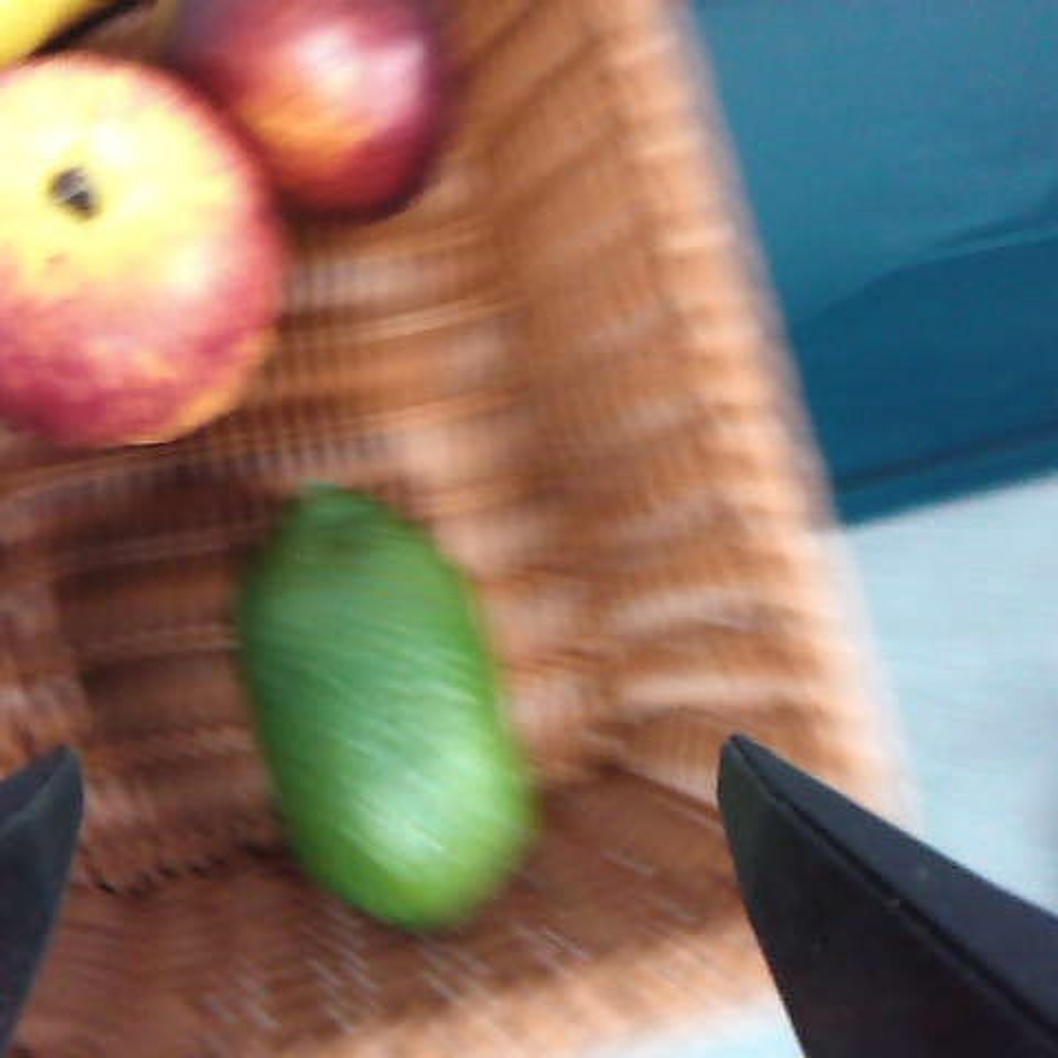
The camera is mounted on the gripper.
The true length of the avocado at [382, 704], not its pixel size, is 0.09 m.
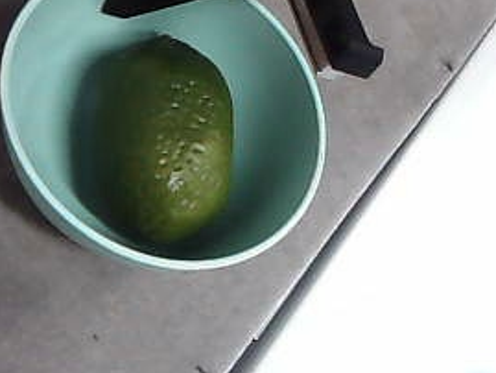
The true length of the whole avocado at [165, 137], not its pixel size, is 0.08 m.
